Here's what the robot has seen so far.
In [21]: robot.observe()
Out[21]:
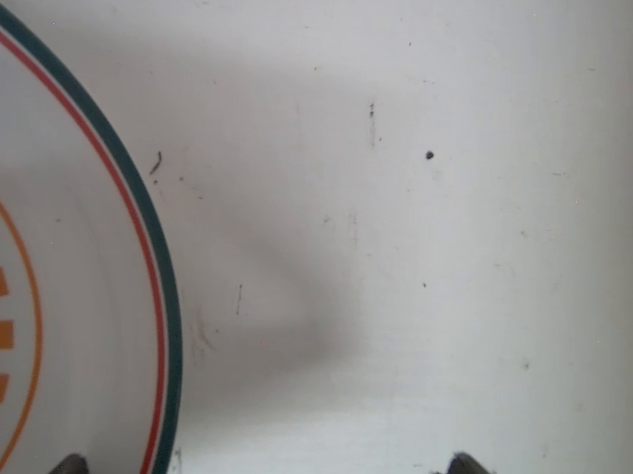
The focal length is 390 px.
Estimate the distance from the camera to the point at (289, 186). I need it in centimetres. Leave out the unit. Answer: 12.2
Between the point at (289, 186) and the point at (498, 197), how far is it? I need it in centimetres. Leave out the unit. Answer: 7.8
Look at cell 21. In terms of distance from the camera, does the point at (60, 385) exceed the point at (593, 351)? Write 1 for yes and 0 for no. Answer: 0
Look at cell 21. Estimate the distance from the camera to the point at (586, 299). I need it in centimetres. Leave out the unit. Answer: 16.1
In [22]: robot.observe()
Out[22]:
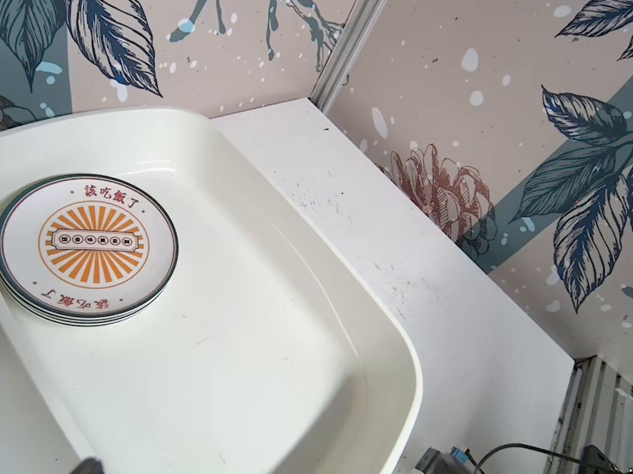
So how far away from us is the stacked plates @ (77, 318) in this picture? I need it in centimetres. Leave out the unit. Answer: 34.8
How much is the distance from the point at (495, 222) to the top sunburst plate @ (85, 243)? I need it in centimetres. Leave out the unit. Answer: 72.0
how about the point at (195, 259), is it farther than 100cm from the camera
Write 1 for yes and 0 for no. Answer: 0
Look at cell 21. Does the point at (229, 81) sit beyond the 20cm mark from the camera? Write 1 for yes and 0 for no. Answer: 0
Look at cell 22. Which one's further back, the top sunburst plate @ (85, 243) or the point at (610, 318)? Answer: point at (610, 318)
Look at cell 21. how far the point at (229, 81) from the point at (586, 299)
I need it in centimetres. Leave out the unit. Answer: 14.8
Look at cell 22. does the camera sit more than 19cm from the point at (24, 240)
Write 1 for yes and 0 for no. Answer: 1
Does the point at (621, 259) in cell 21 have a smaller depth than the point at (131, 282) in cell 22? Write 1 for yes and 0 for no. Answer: 1
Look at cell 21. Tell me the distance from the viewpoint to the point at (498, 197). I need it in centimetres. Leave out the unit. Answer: 15.0
